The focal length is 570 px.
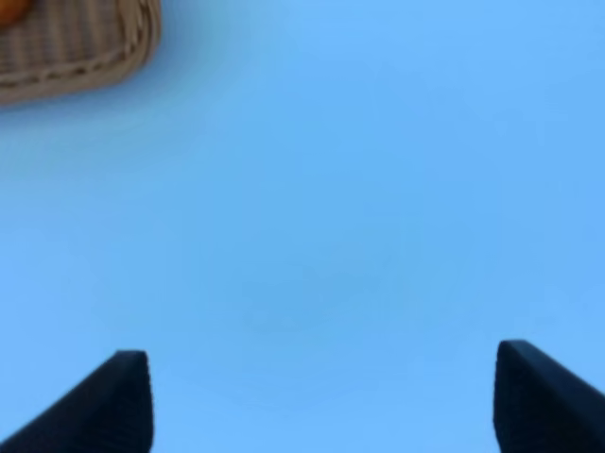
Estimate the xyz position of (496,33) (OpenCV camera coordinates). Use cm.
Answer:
(14.3, -14.5, 43.1)

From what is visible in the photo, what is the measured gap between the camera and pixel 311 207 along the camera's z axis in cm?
40.3

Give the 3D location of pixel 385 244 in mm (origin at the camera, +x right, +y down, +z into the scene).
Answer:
(57, 12, 402)

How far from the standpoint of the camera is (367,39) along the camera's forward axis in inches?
16.67

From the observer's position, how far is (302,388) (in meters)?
0.38

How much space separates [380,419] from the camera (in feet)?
1.25

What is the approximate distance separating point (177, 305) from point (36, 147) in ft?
0.48

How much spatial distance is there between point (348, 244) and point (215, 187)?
0.10 metres

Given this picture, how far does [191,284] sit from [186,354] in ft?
0.15

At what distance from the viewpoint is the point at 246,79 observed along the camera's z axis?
1.356 ft

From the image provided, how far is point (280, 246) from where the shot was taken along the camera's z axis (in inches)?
15.62

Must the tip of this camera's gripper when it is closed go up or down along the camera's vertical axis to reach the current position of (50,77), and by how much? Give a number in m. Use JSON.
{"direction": "up", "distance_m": 0.118}

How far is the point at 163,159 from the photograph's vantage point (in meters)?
0.40

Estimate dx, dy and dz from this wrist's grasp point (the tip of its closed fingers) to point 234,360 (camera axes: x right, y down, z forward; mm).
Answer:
(-48, 58, 262)

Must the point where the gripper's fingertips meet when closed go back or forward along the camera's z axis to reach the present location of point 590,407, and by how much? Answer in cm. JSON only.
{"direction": "back", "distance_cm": 2.1}

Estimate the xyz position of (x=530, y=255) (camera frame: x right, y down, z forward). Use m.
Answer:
(0.159, 0.019, 0.407)

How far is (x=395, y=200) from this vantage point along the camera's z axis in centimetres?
40.7

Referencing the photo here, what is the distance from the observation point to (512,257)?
40.6 cm

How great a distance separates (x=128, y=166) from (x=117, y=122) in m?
0.03

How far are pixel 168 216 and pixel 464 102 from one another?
0.23 meters

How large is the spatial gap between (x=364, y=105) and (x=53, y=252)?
9.33 inches

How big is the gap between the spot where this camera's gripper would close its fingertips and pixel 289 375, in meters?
0.27
